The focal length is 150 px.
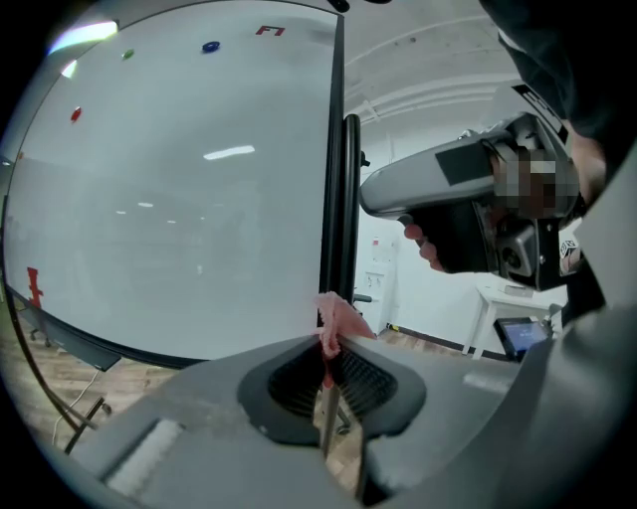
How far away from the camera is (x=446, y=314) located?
129.5 centimetres

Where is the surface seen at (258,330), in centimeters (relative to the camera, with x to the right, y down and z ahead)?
(-7.1, 8.2, 15.1)

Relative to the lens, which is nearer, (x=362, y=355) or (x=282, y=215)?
(x=362, y=355)

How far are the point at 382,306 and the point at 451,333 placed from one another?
0.855 meters

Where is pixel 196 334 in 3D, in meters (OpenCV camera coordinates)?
(-0.141, 0.088, 0.129)

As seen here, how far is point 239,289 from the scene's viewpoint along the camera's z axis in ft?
0.466

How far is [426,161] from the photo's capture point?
0.061 m

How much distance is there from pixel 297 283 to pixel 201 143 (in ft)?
0.639

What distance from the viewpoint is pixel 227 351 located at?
0.141 m

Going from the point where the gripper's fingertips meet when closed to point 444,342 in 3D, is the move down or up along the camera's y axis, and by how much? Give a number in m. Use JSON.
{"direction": "down", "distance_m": 0.904}

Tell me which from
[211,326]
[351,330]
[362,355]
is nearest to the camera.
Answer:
[362,355]

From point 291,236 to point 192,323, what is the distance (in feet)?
0.488

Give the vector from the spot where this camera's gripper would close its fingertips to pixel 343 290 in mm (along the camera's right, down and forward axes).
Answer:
(17, -15, 58)

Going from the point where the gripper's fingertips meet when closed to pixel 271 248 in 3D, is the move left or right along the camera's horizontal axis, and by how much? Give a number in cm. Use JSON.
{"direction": "left", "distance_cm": 6.0}

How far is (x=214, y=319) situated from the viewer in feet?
0.444

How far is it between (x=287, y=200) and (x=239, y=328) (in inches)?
5.91

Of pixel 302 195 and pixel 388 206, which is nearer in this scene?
pixel 388 206

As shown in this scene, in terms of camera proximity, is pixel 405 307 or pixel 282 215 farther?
pixel 405 307

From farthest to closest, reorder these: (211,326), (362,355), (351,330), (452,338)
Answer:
(452,338) → (211,326) → (351,330) → (362,355)

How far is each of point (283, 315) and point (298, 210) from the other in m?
0.117

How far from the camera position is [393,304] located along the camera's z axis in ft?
5.779

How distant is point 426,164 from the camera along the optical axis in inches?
2.42

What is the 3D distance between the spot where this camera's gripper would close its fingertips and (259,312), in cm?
8.6

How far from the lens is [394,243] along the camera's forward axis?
1.681m

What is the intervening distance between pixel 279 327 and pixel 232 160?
0.192 m

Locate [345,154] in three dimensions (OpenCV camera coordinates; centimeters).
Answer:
(2.9, -12.4, 16.0)

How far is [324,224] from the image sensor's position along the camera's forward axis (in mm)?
164
